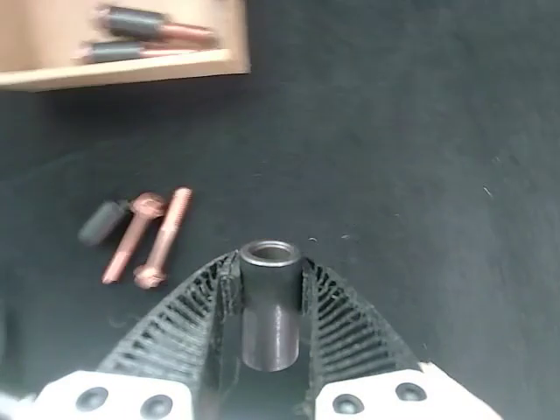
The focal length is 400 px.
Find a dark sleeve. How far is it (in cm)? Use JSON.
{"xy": [269, 315], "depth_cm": 12.4}
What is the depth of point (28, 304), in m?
0.32
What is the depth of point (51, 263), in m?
0.31
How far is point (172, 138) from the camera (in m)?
0.28
